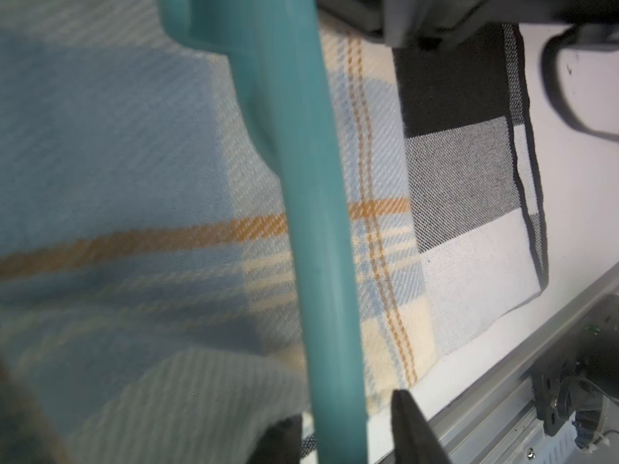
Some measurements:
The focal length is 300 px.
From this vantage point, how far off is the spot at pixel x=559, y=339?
10.9 inches.
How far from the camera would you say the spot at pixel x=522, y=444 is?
9.9 inches.
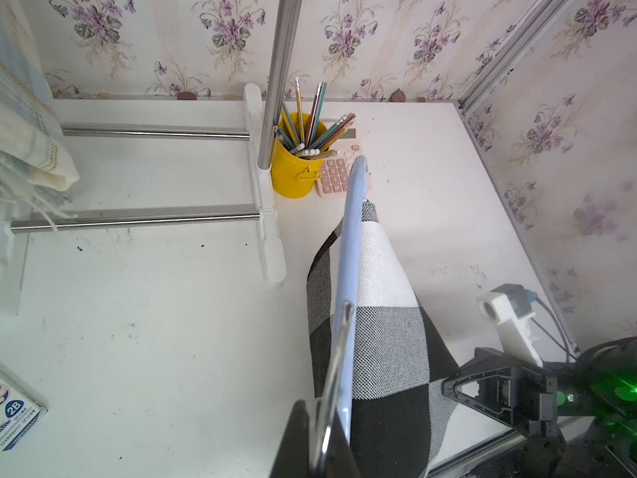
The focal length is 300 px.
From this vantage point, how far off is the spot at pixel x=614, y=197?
24.8 inches.
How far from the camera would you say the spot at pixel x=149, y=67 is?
22.0 inches.
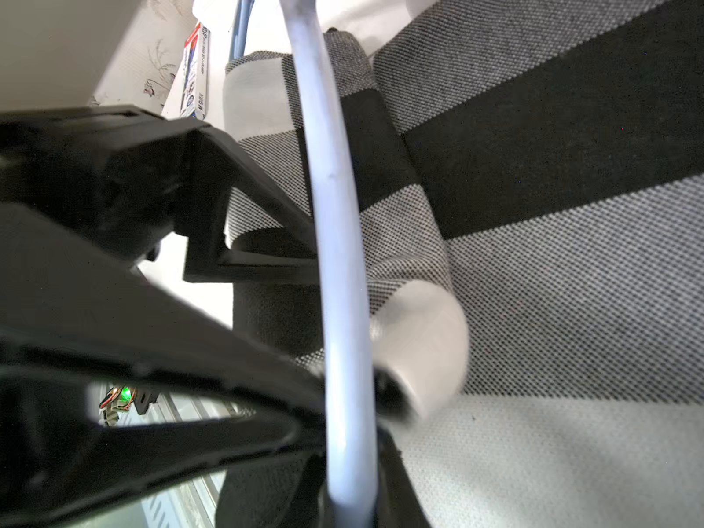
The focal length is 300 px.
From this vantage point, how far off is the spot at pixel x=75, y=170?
2.9 inches.
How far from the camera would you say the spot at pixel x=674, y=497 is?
3.8 inches.
